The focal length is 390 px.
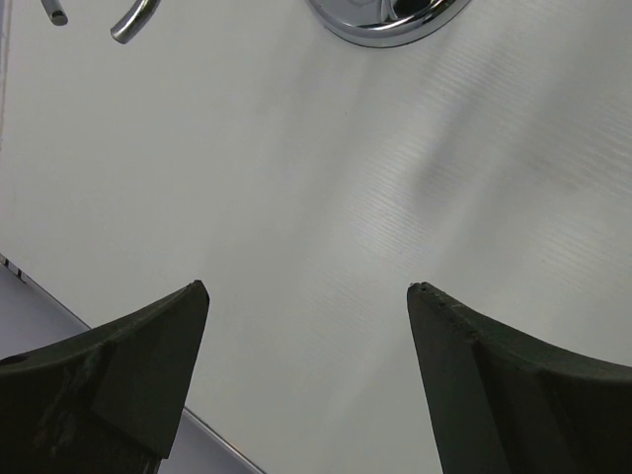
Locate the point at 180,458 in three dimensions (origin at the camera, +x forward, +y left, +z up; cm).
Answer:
(48.4, 17.5, -27.4)

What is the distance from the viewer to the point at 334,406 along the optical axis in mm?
392

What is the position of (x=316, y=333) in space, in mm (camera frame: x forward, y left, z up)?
(378, 2, -89)

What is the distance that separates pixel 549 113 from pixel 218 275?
32.5 centimetres

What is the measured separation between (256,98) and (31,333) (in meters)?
0.481

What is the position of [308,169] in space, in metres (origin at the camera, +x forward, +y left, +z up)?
(0.339, 0.009, 0.063)

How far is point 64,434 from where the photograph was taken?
3.08 inches

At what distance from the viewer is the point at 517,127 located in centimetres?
26.9

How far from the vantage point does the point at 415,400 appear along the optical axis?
1.161 ft

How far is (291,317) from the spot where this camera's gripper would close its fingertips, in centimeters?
24.3

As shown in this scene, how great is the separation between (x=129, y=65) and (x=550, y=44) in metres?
0.373

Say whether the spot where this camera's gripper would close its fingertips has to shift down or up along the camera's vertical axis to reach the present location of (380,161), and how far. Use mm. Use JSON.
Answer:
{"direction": "up", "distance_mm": 83}

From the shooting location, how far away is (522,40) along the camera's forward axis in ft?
0.836

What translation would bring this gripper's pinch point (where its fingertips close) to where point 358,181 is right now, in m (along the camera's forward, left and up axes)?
(0.174, -0.040, 0.069)

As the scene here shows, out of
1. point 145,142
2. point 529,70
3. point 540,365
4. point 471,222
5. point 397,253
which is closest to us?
point 540,365

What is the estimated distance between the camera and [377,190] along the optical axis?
31.9 centimetres

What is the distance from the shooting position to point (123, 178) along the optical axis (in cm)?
42.9

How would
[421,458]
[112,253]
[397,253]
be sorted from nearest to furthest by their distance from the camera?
[397,253], [421,458], [112,253]

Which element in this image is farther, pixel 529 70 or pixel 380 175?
pixel 380 175

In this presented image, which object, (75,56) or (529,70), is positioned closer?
(529,70)

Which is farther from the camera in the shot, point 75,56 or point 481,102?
point 75,56

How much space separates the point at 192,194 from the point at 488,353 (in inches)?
14.40

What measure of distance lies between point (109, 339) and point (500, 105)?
278 mm

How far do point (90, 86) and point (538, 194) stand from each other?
0.450 meters

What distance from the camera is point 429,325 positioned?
0.382ft

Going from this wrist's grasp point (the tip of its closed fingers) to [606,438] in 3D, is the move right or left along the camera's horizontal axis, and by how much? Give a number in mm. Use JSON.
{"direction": "right", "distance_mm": 43}

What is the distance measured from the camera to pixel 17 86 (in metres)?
0.463
